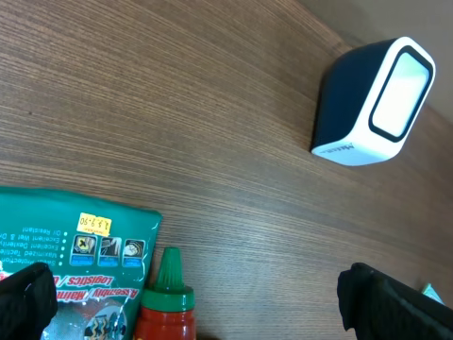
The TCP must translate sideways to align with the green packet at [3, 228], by 116 millimeters left.
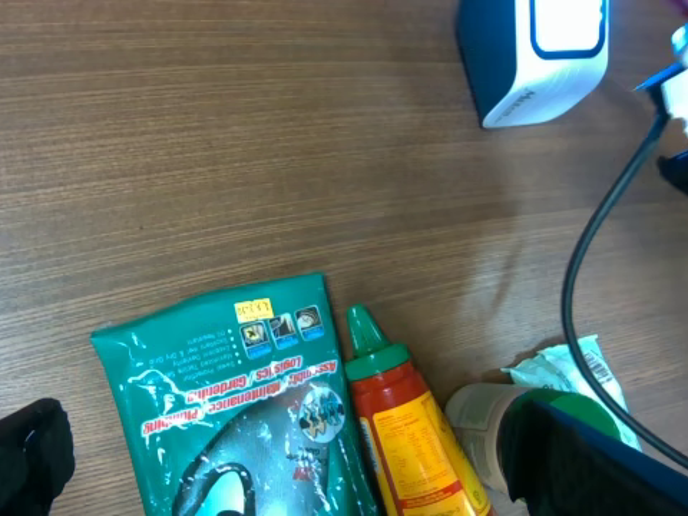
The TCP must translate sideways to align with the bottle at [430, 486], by 75 millimeters right.
